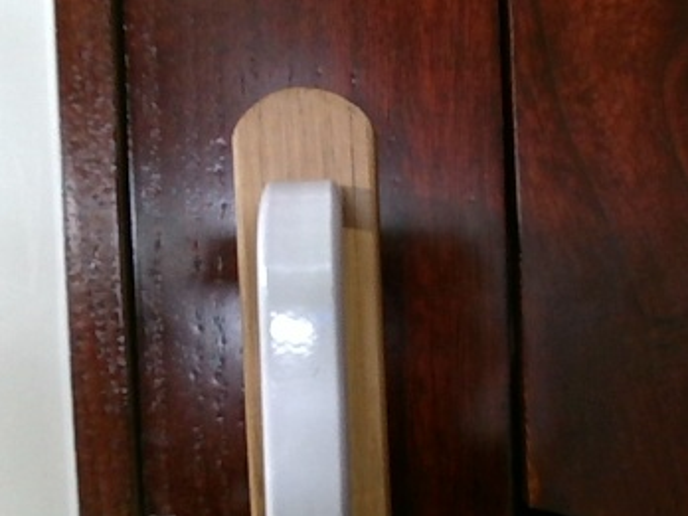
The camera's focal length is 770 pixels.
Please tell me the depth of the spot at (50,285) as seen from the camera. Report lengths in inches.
6.4
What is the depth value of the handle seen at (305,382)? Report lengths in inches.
5.0
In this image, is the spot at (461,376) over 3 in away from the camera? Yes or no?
yes
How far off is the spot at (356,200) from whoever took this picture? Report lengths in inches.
6.1
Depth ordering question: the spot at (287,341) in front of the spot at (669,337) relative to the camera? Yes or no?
yes
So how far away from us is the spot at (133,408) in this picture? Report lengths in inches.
6.4
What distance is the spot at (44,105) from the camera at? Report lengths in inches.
6.4
